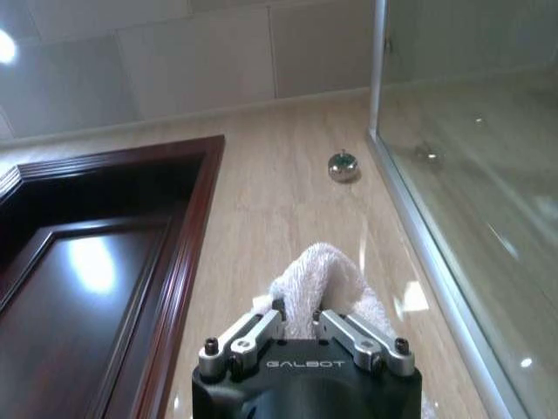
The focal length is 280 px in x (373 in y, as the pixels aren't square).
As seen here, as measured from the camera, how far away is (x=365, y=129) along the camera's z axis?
1036 millimetres

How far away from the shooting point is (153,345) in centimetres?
54.3

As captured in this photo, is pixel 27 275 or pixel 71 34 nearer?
pixel 27 275

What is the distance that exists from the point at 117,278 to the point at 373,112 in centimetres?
88.8

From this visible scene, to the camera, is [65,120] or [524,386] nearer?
[524,386]

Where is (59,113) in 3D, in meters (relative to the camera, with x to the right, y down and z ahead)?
(-0.987, -0.330, 1.262)

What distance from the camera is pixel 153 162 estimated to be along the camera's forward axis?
1.045m

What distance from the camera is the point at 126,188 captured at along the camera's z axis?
3.517 feet

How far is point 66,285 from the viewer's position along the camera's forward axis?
854mm

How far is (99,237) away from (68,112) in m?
0.571

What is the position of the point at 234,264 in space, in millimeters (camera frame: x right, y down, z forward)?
(-113, 93, 679)

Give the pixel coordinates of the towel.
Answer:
[321, 278]

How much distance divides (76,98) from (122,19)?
0.358m

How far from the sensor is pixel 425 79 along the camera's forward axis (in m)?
0.667

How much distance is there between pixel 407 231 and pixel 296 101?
74.4 centimetres

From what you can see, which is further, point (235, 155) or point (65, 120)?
point (65, 120)

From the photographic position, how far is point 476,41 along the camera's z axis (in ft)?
1.565

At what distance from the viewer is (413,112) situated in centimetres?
73.6
